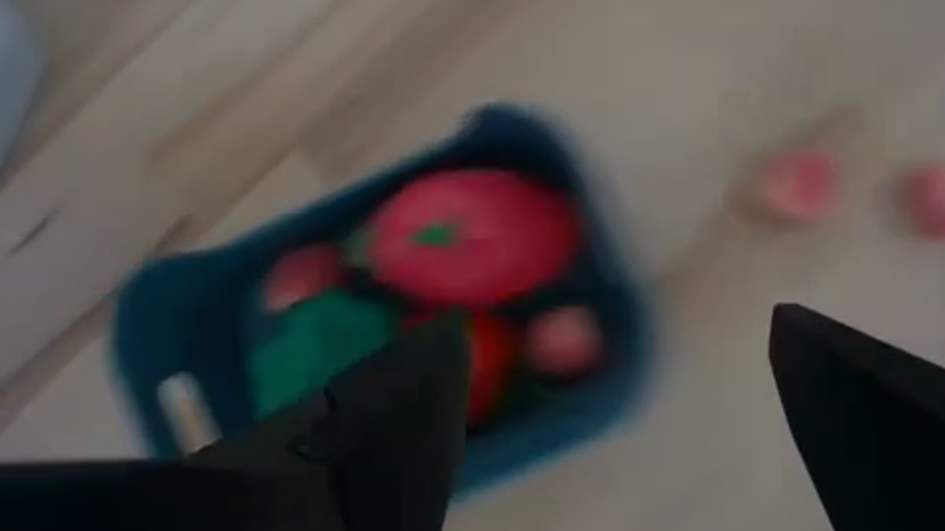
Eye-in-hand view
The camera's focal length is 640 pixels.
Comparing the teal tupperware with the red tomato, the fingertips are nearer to the red tomato.
